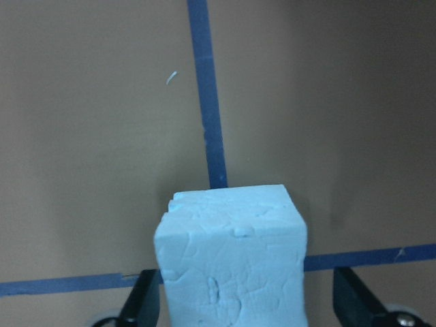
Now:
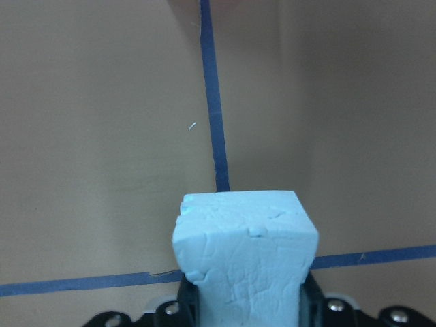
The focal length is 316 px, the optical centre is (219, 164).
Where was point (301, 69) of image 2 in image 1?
out of view
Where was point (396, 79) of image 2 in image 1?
out of view
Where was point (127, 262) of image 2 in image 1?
[93, 261]
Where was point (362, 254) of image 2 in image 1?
[400, 249]
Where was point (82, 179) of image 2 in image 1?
[23, 153]
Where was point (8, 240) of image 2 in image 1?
out of view
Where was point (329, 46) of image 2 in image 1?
out of view
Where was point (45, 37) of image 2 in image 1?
out of view
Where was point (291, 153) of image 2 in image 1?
[312, 116]
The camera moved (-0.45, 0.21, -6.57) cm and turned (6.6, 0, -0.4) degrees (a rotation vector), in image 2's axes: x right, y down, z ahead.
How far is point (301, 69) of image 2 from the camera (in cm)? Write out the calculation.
Same point in image 1: out of view, so can't triangulate
Depth by eye ≈ 23.0 cm
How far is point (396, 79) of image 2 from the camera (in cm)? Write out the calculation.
Same point in image 1: out of view, so can't triangulate
Depth by eye ≈ 22.9 cm
